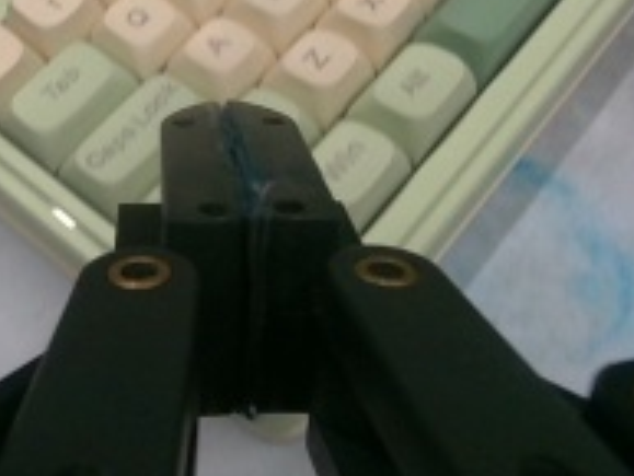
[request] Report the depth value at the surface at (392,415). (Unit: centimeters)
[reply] 6.7 centimeters
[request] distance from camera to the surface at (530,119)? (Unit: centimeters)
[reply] 15.6 centimeters
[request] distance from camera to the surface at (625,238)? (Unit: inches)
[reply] 6.5 inches
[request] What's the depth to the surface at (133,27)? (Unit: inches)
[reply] 5.9 inches
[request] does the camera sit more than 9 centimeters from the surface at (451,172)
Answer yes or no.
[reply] yes
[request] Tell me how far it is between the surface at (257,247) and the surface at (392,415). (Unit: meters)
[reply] 0.028 meters
